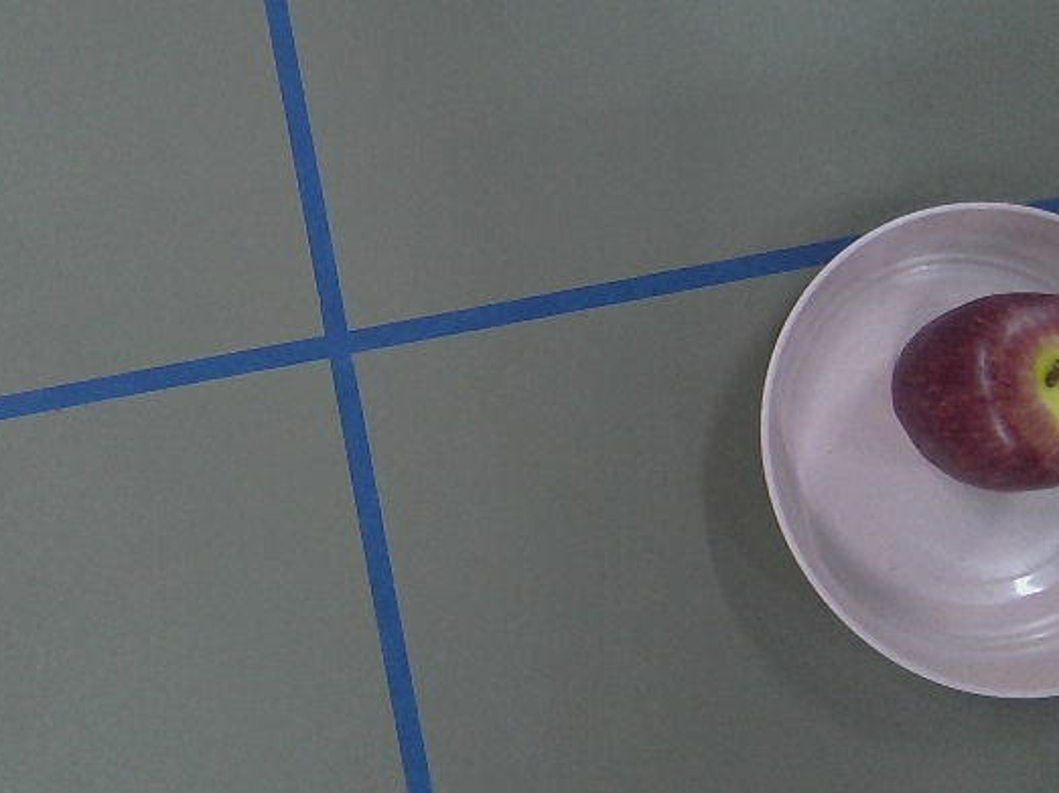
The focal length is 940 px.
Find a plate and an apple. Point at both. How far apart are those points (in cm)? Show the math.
Plate: at (940, 566), depth ≈ 39.5 cm
Apple: at (974, 378), depth ≈ 34.5 cm
Offset in the image plane ≈ 8.4 cm
Depth offset = 39.5 - 34.5 = 5.0 cm
Total distance = sqrt(offset in the image plane^2 + depth offset^2) = sqrt(8.4^2 + 5.0^2) = 9.8 cm
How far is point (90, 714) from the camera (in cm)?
39.1
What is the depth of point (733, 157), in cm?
42.2
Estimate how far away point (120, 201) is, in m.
0.417
